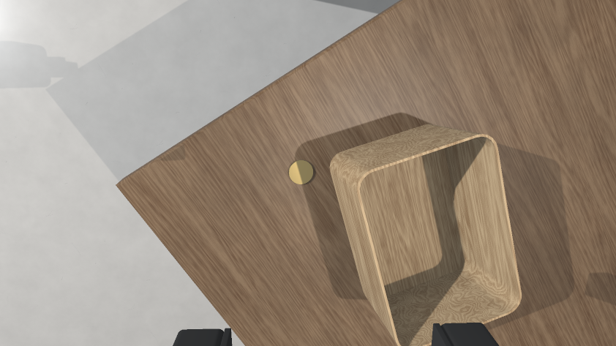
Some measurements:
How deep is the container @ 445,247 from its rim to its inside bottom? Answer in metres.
0.075

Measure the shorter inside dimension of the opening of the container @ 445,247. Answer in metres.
0.103

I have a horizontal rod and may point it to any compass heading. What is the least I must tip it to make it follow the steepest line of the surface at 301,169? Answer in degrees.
0

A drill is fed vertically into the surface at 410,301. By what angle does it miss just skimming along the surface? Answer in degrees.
0

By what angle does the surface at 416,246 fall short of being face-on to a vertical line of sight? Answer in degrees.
0

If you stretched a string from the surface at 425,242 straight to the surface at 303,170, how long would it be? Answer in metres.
0.137

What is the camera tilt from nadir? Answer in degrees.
16

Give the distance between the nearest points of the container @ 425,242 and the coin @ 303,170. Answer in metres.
0.015

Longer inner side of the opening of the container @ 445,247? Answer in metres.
0.145

